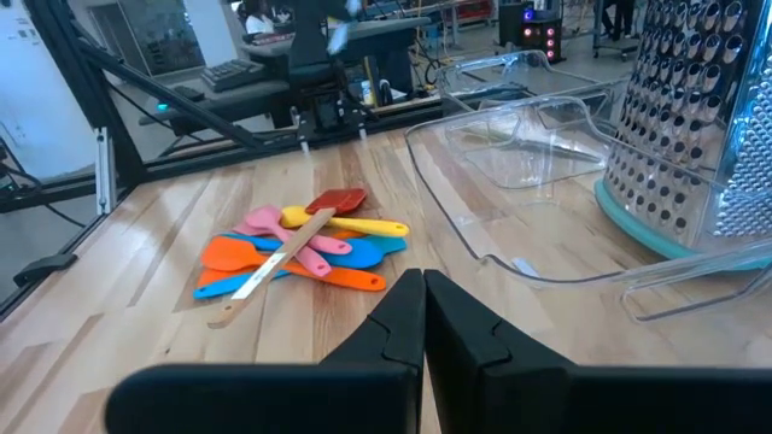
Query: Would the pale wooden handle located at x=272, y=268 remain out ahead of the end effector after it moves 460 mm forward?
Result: No
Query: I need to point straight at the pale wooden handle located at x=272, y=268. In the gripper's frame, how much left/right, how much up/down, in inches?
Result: 4.3 in to the left / 3.8 in down
